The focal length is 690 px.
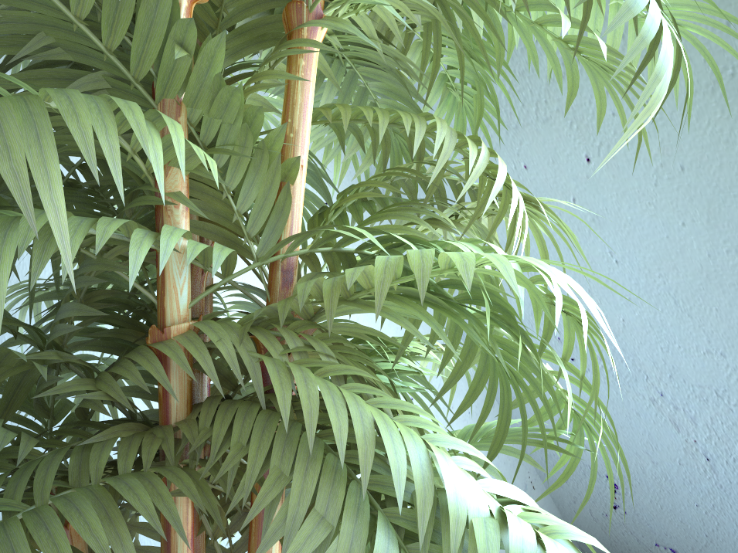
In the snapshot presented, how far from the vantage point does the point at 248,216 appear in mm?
604

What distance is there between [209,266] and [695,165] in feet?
3.37

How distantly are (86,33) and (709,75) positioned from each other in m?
1.03

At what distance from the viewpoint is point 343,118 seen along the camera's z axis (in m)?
0.60

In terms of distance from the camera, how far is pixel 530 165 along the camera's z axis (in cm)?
151

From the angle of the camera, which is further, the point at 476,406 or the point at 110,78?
the point at 476,406

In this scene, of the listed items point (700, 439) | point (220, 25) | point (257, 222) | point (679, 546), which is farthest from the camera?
point (679, 546)

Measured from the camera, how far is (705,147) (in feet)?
3.96

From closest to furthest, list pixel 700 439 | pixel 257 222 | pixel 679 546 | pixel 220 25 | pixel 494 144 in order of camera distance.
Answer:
pixel 257 222
pixel 220 25
pixel 494 144
pixel 700 439
pixel 679 546

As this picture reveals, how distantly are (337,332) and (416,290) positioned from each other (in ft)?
0.36

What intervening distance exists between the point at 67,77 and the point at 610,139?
1.10 m

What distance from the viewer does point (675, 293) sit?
145 centimetres

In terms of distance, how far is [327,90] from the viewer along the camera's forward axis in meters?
0.76

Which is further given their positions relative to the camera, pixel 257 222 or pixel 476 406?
pixel 476 406

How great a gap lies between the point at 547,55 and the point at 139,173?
0.43 meters

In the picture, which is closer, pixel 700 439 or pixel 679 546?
pixel 700 439

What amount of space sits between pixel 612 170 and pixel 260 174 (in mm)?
1032

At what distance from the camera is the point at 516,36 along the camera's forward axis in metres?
0.74

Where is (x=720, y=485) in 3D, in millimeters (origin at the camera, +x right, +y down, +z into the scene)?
(885, 526, 1731)

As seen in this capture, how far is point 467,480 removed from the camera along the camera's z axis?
0.40 metres

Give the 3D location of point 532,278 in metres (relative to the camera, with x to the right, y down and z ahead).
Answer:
(0.13, 0.00, 0.56)

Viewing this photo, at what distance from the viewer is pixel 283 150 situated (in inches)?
21.6

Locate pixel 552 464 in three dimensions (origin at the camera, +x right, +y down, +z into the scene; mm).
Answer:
(597, 613, 2238)
